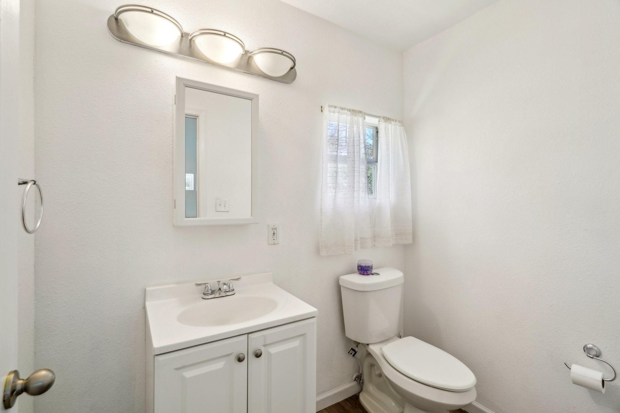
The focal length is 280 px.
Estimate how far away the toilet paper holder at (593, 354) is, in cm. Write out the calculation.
Endpoints: (565, 362), (615, 379)
Real span ~ 23.9 cm
Span in pixels = sqrt((615 - 565)**2 + (379 - 362)**2) = 53 px
Distance from the camera = focal length * real span / span in pixels = 280 * 23.9 / 53 = 126.3 cm
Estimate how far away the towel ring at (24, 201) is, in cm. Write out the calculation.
Endpoints: (29, 179), (34, 233)
Real span ~ 16.1 cm
Span in pixels = sqrt((34 - 29)**2 + (233 - 179)**2) = 54 px
Distance from the camera = focal length * real span / span in pixels = 280 * 16.1 / 54 = 83.5 cm
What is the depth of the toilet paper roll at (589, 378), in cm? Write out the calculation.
Endpoints: (570, 372), (604, 383)
Real span ~ 15.9 cm
Span in pixels = sqrt((604 - 570)**2 + (383 - 372)**2) = 36 px
Distance from the camera = focal length * real span / span in pixels = 280 * 15.9 / 36 = 123.7 cm
